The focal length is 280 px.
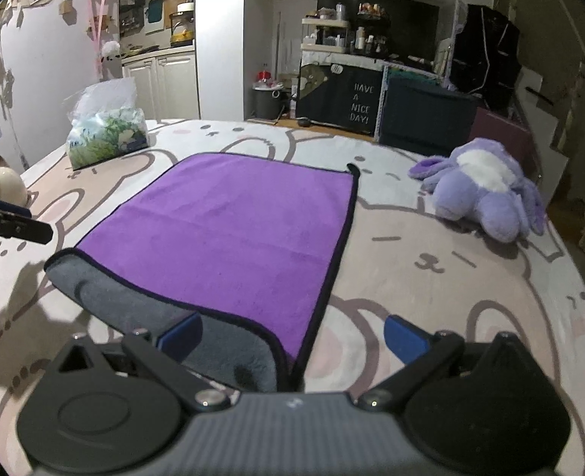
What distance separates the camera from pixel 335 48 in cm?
167.0

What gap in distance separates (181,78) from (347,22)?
143.5cm

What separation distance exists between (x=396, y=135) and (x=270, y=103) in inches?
52.75

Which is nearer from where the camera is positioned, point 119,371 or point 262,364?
point 119,371

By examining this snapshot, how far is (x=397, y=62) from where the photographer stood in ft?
5.392

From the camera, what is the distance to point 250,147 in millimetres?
493

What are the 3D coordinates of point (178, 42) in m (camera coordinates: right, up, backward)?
(-0.974, 1.688, -1.848)

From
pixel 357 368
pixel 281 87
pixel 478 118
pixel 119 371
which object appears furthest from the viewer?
pixel 281 87

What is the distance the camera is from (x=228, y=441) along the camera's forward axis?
0.041 m

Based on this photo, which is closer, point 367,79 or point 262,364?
point 262,364

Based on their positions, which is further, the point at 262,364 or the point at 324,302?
the point at 324,302

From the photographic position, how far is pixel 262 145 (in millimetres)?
500

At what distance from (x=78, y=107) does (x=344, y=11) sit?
6.274 feet

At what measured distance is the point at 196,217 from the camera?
1.056 ft

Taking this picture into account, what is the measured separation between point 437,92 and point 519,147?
0.982 metres

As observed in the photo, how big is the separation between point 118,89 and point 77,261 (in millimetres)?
400

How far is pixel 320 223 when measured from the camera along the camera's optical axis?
32.4cm

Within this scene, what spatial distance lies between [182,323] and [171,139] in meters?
0.529

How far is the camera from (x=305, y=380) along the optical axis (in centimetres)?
18.9

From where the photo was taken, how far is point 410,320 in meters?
0.230

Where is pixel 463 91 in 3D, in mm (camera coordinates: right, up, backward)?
(1119, 980, -1419)

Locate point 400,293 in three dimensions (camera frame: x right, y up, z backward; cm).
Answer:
(10.4, -5.2, -25.4)

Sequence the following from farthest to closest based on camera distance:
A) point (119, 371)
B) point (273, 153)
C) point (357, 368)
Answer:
1. point (273, 153)
2. point (357, 368)
3. point (119, 371)
